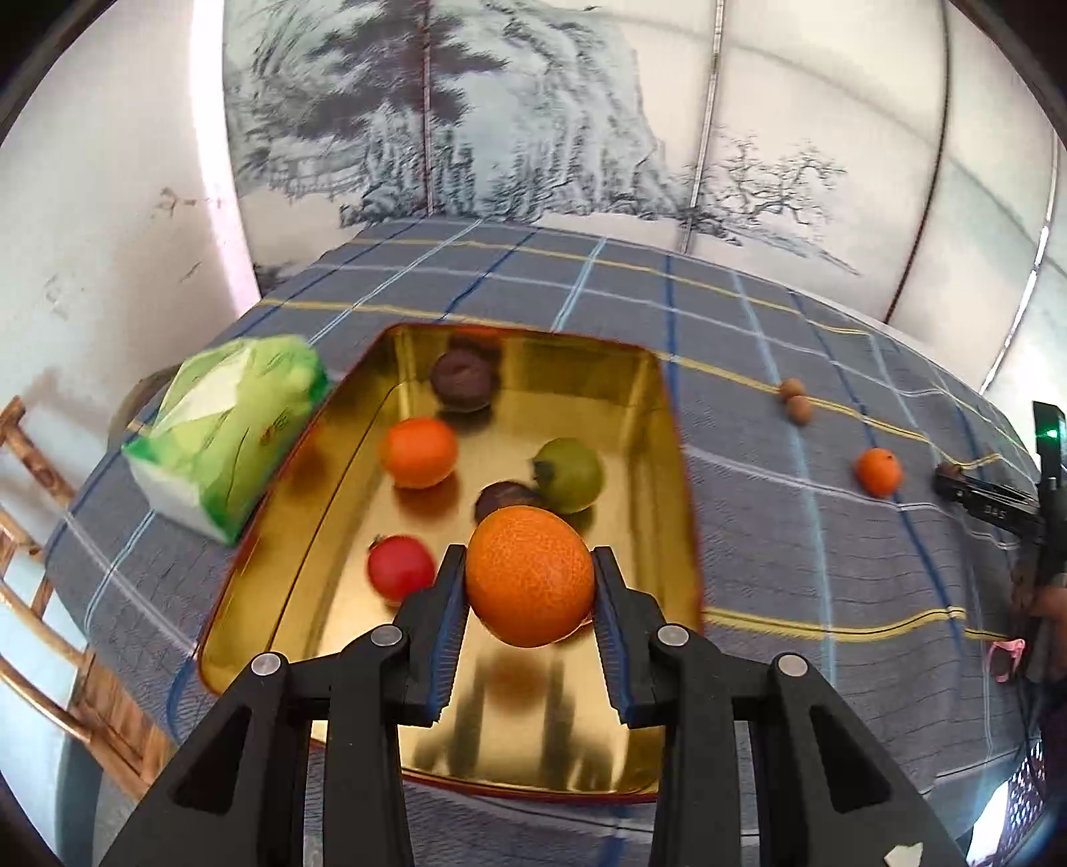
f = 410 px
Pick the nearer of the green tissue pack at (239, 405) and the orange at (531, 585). The orange is closest.
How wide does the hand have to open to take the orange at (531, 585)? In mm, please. Somewhere near 33 mm.
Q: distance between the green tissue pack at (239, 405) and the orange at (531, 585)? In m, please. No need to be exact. 0.18 m or so.
